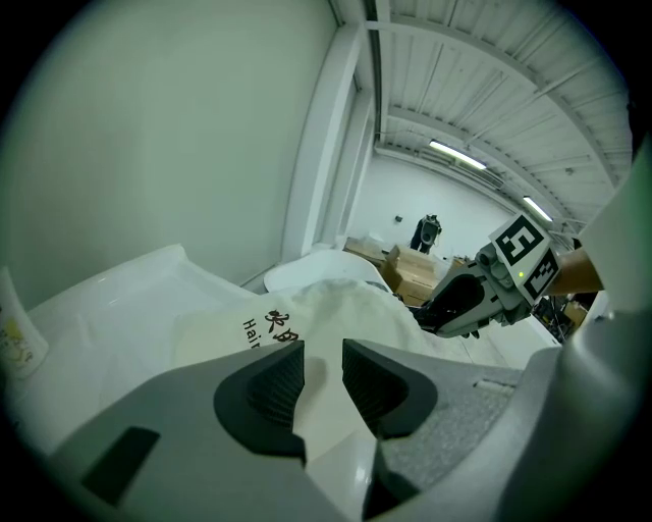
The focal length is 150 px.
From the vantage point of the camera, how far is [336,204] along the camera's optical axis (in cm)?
194.7

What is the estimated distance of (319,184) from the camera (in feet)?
3.369

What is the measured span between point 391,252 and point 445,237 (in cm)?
279.9

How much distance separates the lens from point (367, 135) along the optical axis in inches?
87.63

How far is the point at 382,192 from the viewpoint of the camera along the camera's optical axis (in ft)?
11.983

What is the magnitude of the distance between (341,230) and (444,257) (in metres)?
3.182

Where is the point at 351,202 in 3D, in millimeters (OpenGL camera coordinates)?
(491, 1123, -2687)

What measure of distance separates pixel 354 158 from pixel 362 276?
1481 millimetres

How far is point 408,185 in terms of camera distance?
3.426 metres

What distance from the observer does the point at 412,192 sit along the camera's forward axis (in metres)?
3.455

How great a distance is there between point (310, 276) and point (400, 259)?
1238 mm

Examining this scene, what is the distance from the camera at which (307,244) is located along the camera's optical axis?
1215mm

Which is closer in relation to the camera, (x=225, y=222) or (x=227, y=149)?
(x=227, y=149)

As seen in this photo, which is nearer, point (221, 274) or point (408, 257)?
point (221, 274)

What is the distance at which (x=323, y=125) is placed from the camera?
2.697 feet

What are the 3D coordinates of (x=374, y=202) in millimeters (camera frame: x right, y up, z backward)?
(1293, 1612, -3789)

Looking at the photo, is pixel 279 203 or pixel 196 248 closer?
pixel 196 248
